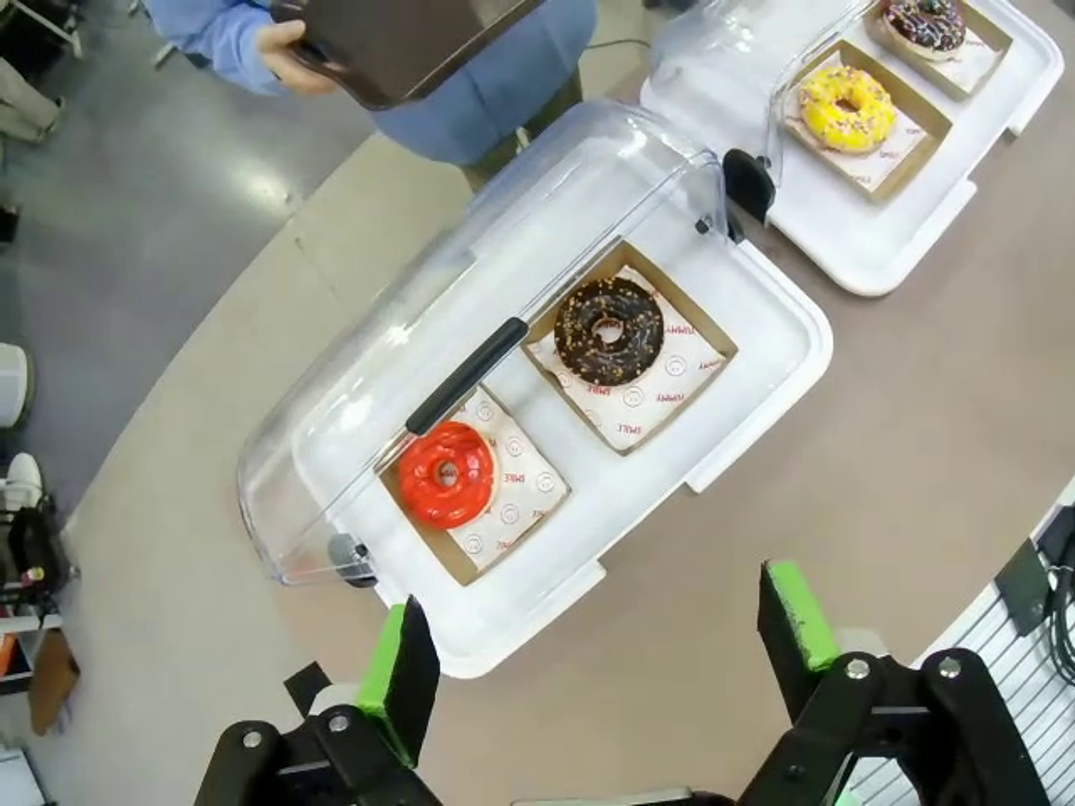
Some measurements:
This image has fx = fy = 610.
The actual distance between the paper box near (625,415) and the red donut near (445,499) is close to 17.0cm.
The width across the chocolate donut near (613,301) works out to 9.0cm.
The depth at the paper box near (625,415) is 51.1cm.
The chocolate donut near (613,301) has a depth from the camera of 49.9cm.
